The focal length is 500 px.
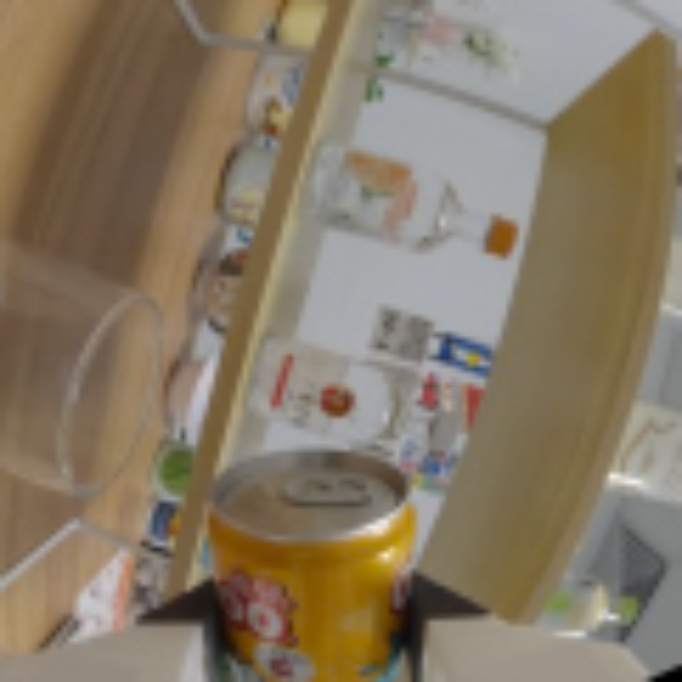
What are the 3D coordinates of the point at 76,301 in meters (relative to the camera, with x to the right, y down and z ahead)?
(-0.067, -0.010, 0.112)

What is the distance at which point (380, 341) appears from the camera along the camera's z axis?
204.1 centimetres

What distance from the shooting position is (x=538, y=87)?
151.7cm

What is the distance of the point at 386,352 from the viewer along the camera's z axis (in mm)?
2046

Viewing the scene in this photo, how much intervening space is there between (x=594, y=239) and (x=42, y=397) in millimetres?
277

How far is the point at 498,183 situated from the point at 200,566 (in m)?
2.08

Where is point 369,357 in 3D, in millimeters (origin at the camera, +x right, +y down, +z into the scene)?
(119, 71, 2048)

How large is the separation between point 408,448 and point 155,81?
1920mm

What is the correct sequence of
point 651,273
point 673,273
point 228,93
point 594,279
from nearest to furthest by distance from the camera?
point 651,273 < point 673,273 < point 594,279 < point 228,93

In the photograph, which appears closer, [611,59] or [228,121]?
[228,121]

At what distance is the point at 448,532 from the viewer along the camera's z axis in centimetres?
35.6

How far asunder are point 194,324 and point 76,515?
12.55 inches

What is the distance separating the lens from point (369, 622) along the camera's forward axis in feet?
0.32

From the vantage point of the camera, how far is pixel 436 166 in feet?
6.50

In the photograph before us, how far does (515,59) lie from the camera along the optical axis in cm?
124.0

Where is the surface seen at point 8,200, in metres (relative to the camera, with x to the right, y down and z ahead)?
(-0.178, -0.077, 0.214)

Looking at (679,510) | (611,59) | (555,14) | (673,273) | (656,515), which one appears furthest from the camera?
(656,515)

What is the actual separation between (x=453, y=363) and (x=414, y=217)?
75.16 inches

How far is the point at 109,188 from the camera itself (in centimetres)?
32.3

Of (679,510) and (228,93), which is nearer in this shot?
(228,93)

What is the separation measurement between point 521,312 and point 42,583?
0.48 m

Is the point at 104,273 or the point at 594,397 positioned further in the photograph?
the point at 104,273

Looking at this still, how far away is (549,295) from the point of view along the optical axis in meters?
0.31
